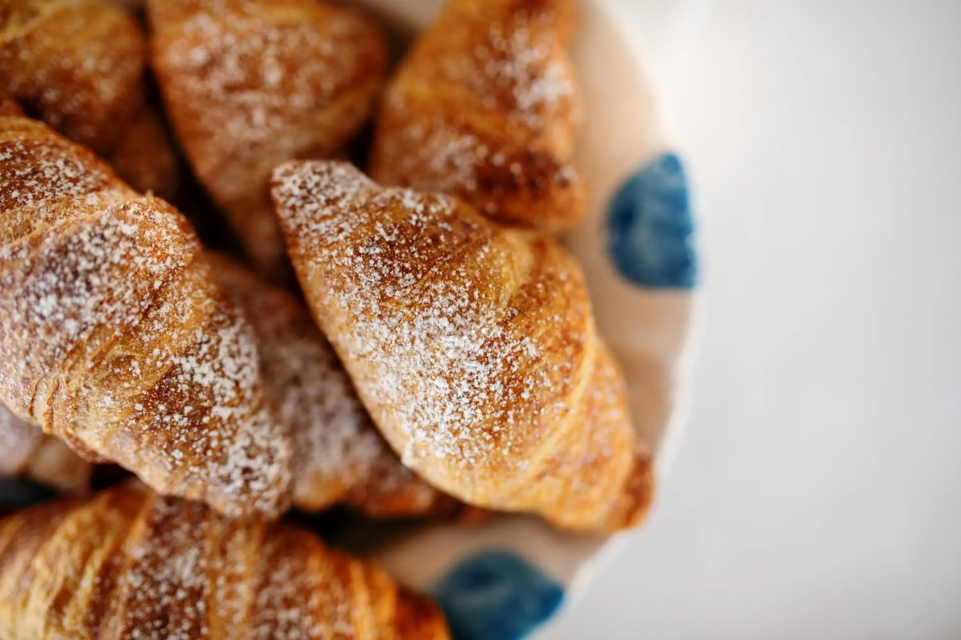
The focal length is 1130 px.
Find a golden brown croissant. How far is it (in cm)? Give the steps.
Pixel: (466, 345)
Edges: (287, 164), (636, 521)
Apparent span = √((636 − 287)² + (521 − 164)²) = 499 px
Actual span ≈ 12.0 cm
Depth = focal length × actual span ÷ apparent span = 1130 × 12.0 ÷ 499 = 27.2 cm
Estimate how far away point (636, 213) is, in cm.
30.7
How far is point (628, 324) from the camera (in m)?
0.312
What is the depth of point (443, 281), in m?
0.263
